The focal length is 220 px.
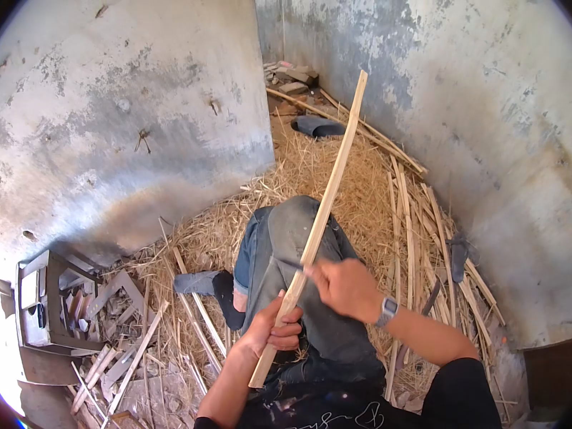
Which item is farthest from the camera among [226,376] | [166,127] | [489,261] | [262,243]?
[489,261]

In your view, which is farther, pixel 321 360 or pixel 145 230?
pixel 145 230

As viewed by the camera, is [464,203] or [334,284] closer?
[334,284]

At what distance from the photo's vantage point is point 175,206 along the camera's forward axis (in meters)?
0.903

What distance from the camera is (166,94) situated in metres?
0.498

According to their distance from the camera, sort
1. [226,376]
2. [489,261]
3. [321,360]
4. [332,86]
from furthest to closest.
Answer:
[332,86] > [489,261] > [321,360] > [226,376]

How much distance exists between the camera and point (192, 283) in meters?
0.825

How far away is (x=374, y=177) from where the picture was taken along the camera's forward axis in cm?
96.5

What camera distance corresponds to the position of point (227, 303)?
76.5 cm

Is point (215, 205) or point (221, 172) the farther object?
point (215, 205)

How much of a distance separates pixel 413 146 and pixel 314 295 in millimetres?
971

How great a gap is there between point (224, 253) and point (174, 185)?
1.170ft

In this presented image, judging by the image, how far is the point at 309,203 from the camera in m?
0.434

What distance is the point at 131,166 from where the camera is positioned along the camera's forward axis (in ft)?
2.014

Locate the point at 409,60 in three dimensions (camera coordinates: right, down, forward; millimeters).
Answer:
(570, -716, 720)

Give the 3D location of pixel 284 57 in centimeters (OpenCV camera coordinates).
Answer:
(-1.9, -149.1, 170.5)

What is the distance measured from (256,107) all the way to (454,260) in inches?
40.71

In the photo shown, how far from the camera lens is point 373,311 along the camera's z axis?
314 mm

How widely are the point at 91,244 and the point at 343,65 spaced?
173.9cm

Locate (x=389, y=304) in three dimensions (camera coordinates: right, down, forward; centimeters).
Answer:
(17.0, 14.9, 31.6)

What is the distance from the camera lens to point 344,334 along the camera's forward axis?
0.374 metres

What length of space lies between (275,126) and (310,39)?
82.3 cm

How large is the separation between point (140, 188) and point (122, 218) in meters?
0.184
